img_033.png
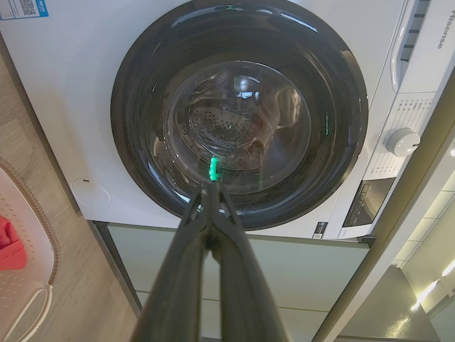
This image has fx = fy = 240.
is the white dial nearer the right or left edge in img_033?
right
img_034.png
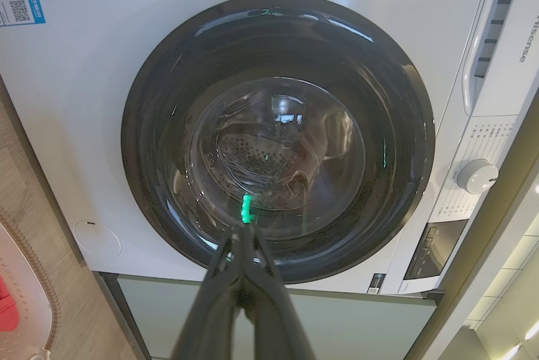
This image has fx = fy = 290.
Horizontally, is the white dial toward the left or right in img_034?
right
